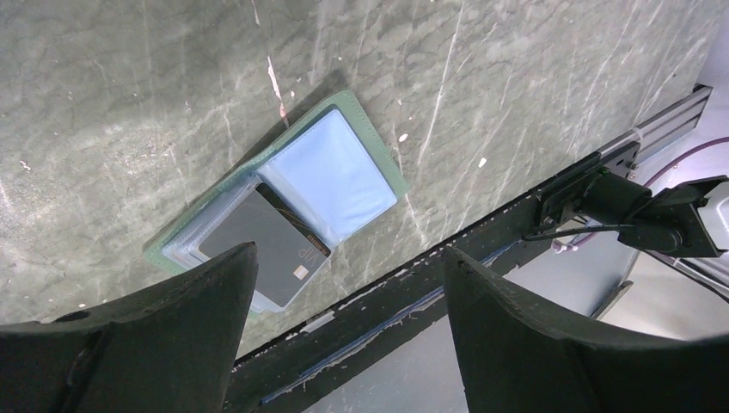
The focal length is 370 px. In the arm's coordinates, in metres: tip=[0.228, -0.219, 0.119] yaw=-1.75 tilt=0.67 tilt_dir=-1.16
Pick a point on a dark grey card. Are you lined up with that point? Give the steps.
Dark grey card: pixel (290, 257)
Where the gripper would land if it went straight down: (262, 165)
Error right in the picture ≈ 0.007 m
Error up in the picture ≈ -0.067 m
Picture right, in the arm's axes = (cos(yaw), sin(yaw)) = (cos(-1.75), sin(-1.75)) = (-0.178, -0.984)
Picture up, in the arm's axes = (-sin(yaw), cos(yaw)) = (0.984, -0.178)
Move = error right × picture right + error up × picture up = 0.007 × (-0.178, -0.984) + (-0.067) × (0.984, -0.178) = (-0.067, 0.005) m
New position = tip + move = (0.228, -0.219) + (-0.067, 0.005) = (0.161, -0.214) m
Distance to move = √((-0.067)² + 0.005²) = 0.067 m
Lined up (within 0.02 m)? 0.067 ≥ 0.02, so no
